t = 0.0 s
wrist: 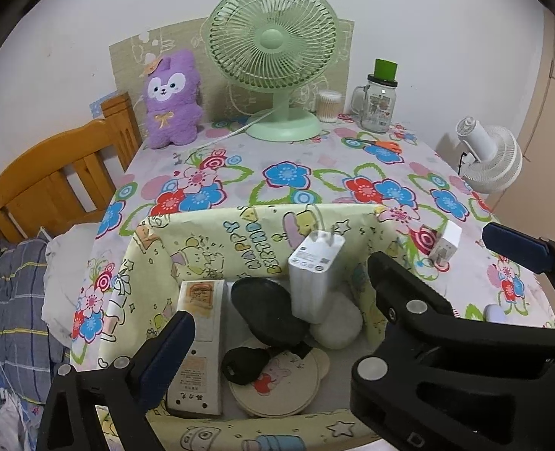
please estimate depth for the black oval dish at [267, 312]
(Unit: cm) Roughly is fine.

around 17 cm

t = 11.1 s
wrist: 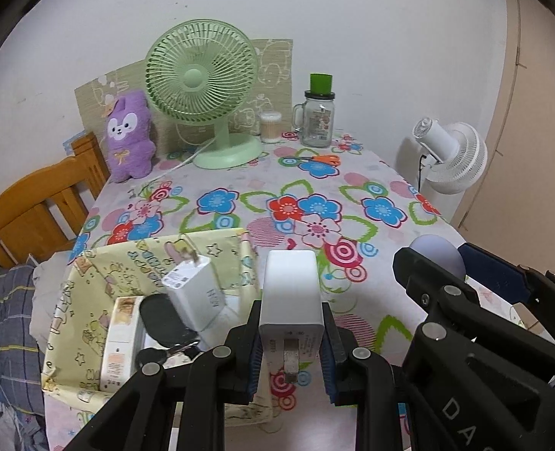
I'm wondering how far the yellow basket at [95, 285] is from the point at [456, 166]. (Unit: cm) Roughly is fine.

around 92 cm

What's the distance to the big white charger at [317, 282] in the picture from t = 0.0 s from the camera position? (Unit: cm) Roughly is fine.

around 15 cm

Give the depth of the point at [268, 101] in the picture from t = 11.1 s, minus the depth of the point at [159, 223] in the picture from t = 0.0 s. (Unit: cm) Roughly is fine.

43 cm

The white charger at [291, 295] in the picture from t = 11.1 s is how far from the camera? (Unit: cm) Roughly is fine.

around 10 cm

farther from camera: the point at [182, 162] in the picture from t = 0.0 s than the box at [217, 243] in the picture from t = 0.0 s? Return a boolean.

true

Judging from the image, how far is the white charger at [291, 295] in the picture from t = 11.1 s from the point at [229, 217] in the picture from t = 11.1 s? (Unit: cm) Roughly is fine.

around 29 cm

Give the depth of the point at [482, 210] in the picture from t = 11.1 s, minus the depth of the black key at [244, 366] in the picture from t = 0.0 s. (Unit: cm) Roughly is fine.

77 cm

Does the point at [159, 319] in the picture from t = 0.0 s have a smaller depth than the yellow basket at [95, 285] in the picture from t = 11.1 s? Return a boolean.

true

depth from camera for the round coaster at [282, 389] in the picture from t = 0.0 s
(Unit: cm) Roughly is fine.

around 15 cm

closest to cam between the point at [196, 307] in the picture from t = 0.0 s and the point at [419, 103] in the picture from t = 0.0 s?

the point at [196, 307] in the picture from t = 0.0 s

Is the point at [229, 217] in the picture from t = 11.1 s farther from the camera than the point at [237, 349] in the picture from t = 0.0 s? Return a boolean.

true

